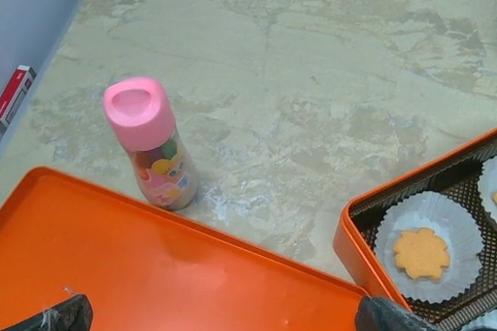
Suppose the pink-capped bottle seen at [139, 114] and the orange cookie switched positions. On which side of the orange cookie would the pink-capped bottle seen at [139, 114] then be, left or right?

right

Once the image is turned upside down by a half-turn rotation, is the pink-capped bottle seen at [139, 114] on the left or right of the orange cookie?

right

